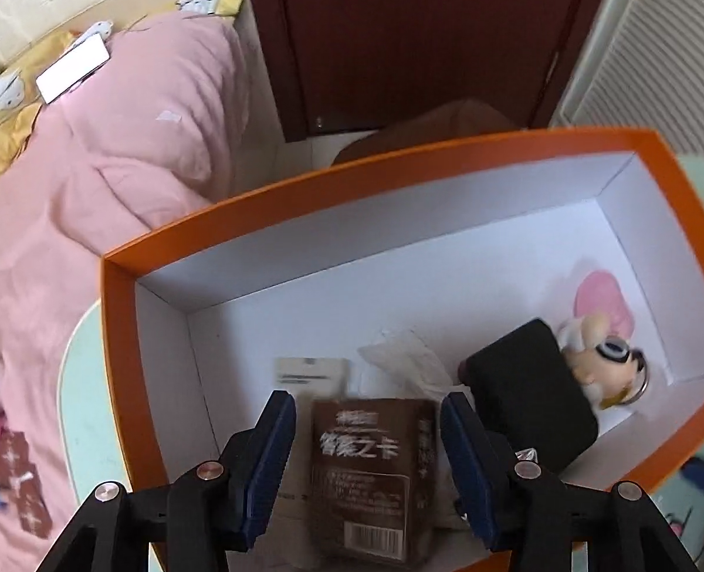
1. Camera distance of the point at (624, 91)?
The point at (624, 91) sits about 584 mm away.
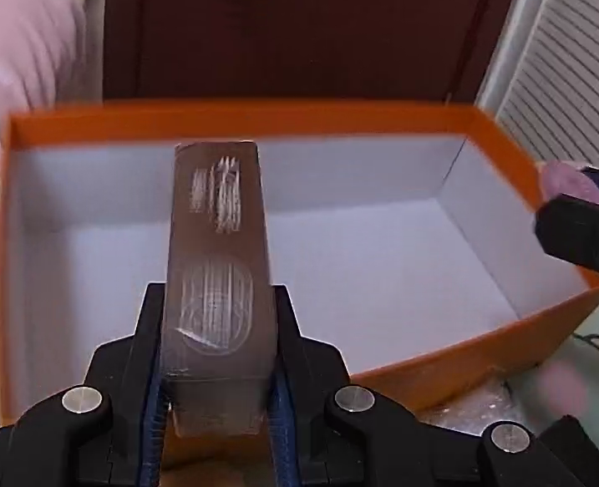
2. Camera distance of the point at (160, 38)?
The point at (160, 38) sits about 876 mm away.
